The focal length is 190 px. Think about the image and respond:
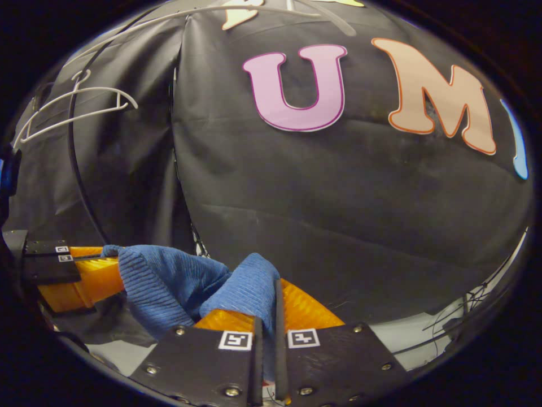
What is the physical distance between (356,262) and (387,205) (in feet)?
0.668

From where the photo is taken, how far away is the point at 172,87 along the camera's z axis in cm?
50.8

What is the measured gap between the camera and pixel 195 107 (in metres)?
0.520

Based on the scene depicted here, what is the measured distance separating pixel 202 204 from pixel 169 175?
194 millimetres

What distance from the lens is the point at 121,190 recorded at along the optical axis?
1.485 feet

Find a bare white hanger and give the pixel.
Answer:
[125, 100]

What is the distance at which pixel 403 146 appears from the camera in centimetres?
31.0

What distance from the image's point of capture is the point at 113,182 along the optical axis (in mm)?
423

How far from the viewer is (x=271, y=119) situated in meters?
0.461

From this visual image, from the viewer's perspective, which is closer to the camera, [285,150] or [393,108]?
[393,108]

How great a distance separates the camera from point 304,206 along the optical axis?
18.68 inches

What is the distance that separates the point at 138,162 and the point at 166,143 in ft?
0.489

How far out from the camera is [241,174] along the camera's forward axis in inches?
20.80

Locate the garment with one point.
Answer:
(158, 283)

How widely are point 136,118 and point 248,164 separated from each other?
0.469m

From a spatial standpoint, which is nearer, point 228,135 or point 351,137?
point 351,137

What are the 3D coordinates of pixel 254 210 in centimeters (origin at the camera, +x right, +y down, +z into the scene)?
(-4.8, 2.4, 53.1)

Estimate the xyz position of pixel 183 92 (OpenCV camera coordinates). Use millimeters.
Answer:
(-334, -491, 507)

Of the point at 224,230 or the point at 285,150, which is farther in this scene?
the point at 224,230
